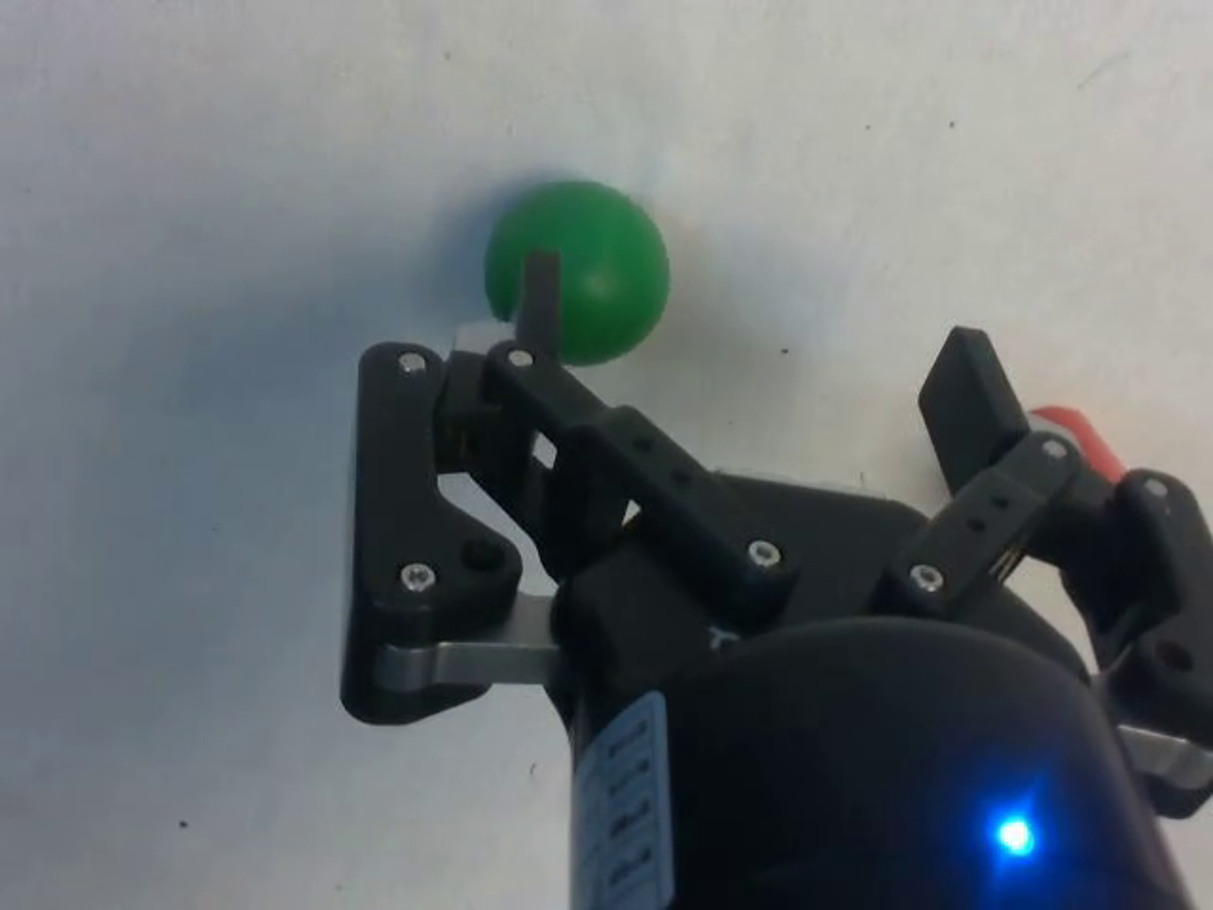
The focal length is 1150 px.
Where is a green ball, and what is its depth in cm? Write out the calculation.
Location: (609, 245)
Opposite edges: (502, 218), (658, 318)
Apparent size = √((658 - 502)² + (318 - 218)²) = 185 px
Actual size ≈ 4.4 cm
Depth = focal length · actual size / apparent size = 1150 · 4.4 / 185 = 27.4 cm
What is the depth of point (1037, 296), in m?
0.318
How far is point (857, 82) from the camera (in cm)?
28.1
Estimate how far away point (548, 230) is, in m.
0.265
